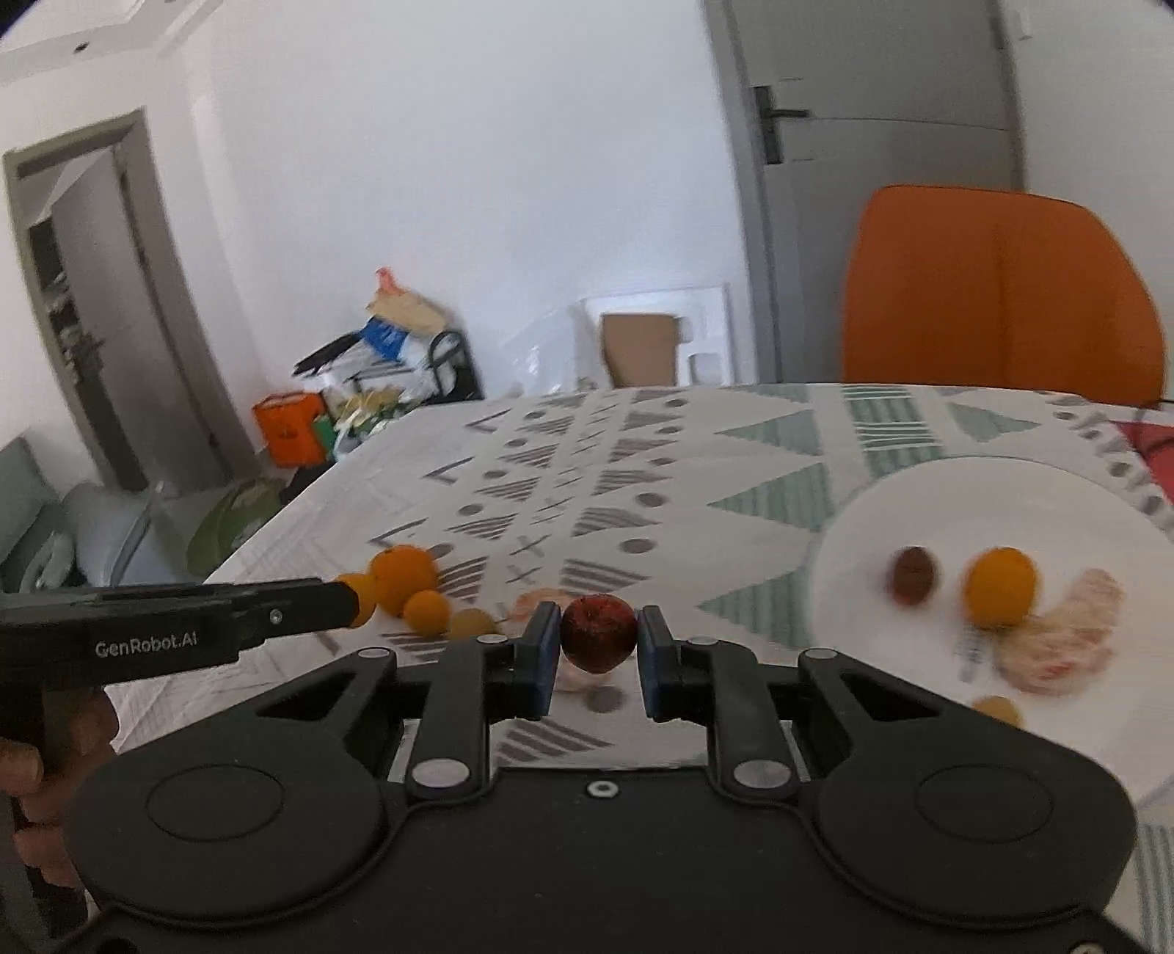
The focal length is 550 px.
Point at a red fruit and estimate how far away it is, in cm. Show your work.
Pixel: (596, 624)
Edges: (598, 594), (598, 674)
Span in the image = 674 - 594 = 80 px
Actual span ≈ 2.0 cm
Distance from the camera = focal length * actual span / span in the image = 550 * 2.0 / 80 = 13.8 cm
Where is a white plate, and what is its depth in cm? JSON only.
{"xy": [960, 508], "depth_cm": 24.4}
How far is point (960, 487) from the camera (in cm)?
24.7
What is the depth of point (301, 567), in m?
0.355
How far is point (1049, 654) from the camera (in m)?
0.161
